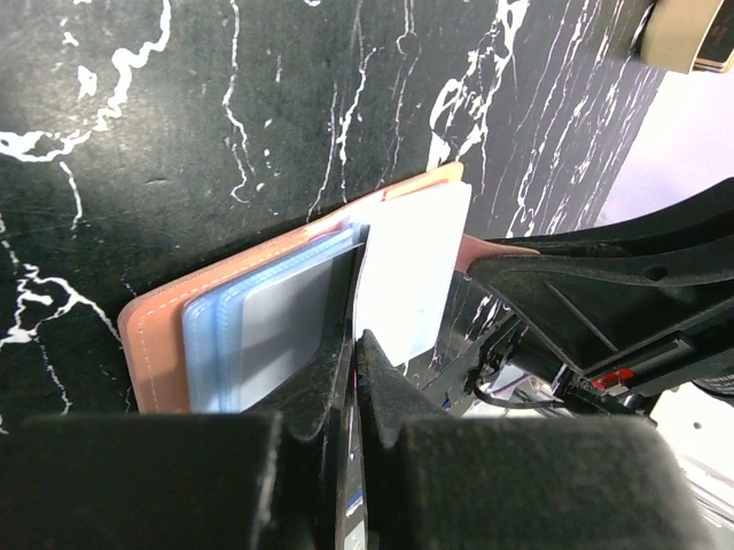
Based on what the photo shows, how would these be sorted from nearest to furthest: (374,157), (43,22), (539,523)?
(539,523) → (43,22) → (374,157)

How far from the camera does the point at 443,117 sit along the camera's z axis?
17.8cm

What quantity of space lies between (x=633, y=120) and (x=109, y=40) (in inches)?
22.92

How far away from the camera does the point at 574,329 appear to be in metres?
0.224

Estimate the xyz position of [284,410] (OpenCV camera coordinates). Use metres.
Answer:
(-0.013, 0.024, 0.080)

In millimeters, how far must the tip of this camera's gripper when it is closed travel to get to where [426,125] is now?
85

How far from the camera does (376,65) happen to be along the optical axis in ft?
0.440

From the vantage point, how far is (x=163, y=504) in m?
0.030

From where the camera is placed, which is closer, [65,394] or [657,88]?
[65,394]

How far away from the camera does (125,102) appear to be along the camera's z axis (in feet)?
0.277

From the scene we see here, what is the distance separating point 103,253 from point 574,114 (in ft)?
1.063

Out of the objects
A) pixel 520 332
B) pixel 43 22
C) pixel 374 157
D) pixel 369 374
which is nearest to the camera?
pixel 43 22

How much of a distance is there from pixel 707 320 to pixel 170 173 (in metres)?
0.213

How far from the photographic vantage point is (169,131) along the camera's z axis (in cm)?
9.4

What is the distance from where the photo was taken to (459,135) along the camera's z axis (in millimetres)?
196

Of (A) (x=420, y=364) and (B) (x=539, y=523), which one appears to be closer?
(B) (x=539, y=523)

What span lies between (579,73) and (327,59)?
0.237 meters

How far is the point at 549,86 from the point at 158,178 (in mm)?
237

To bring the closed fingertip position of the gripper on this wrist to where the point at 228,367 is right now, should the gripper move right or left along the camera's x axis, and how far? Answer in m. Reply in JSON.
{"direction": "left", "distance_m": 0.035}

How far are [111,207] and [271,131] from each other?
4.3 cm

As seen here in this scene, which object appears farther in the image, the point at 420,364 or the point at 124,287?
the point at 420,364

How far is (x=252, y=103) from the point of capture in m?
0.106

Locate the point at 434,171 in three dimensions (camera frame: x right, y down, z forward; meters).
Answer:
(0.031, -0.044, 0.187)

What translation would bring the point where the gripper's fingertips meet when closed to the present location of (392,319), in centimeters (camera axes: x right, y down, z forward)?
(1.7, 0.0, 5.4)

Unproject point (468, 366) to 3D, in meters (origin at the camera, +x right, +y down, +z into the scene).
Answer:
(0.105, 0.084, 0.429)

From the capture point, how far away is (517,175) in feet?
0.925

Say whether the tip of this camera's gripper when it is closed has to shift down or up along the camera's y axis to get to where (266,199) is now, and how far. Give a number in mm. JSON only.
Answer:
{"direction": "up", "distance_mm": 41}
